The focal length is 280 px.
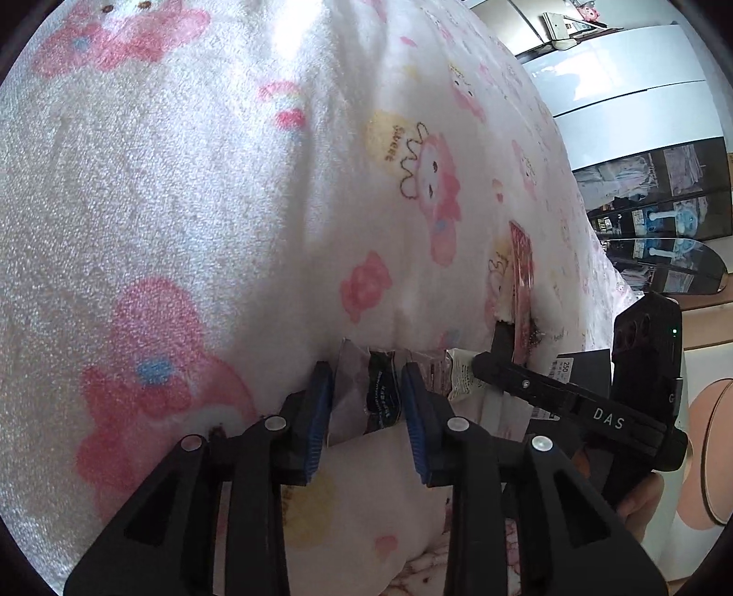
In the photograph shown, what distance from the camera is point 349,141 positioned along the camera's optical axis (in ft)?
0.388

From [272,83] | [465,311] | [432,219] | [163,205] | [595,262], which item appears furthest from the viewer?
[595,262]

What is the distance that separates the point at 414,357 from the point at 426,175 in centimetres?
10.8

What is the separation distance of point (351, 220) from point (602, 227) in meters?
2.303

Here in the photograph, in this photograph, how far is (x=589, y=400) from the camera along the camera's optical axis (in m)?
0.104

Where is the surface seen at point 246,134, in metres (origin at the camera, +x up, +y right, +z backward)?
(0.058, -0.042, -0.081)

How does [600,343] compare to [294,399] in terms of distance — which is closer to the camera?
[294,399]

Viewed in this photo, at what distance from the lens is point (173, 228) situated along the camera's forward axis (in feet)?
0.209

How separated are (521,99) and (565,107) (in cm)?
127.7

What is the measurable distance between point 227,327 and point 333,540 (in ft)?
0.338

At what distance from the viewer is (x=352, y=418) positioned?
0.329ft

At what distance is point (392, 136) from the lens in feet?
0.465

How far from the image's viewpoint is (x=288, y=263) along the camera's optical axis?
0.307 feet

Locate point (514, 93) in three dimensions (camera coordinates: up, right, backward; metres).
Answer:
(0.451, 0.326, -0.437)

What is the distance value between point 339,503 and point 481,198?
0.232 m

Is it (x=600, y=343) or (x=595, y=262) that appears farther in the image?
(x=595, y=262)

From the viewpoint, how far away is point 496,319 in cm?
21.4

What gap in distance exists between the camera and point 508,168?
275 mm

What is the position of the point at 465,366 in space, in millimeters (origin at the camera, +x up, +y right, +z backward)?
(-44, 63, -169)

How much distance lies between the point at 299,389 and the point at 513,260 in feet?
0.771

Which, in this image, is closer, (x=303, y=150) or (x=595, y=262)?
(x=303, y=150)

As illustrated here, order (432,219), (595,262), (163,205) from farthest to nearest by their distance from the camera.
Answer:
(595,262) > (432,219) > (163,205)

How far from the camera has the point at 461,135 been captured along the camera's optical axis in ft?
0.654
